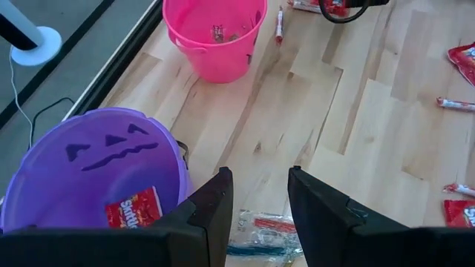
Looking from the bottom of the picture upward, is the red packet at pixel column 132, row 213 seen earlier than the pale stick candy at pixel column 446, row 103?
Yes.
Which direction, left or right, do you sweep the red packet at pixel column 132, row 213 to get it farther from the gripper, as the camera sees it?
Left.
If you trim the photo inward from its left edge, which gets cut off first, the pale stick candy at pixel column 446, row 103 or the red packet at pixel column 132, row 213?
The red packet.
